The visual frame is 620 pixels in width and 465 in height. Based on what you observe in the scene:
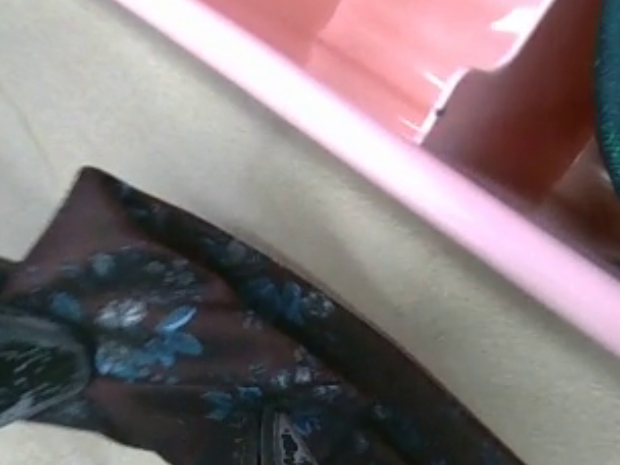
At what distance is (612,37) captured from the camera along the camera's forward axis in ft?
0.268

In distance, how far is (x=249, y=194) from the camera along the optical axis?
0.185 metres

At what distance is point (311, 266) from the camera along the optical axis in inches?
6.96

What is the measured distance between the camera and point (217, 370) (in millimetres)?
136

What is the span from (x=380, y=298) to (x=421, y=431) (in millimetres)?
30

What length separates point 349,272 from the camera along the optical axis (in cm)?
17.3

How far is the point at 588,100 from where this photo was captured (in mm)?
128

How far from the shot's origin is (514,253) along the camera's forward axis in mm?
76

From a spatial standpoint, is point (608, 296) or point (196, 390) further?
point (196, 390)

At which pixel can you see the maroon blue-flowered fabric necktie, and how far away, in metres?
(178, 339), 0.134 metres

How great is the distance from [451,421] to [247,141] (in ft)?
0.253

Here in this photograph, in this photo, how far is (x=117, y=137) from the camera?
0.201m

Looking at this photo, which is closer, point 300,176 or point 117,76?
point 300,176

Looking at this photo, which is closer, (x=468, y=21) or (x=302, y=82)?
(x=302, y=82)

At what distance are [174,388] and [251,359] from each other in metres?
0.015

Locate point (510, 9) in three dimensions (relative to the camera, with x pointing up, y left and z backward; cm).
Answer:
(4.2, -3.8, -16.1)

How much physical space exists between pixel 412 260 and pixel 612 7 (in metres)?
0.091

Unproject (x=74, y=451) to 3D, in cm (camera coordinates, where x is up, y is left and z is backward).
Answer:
(-5.7, 6.1, -20.1)
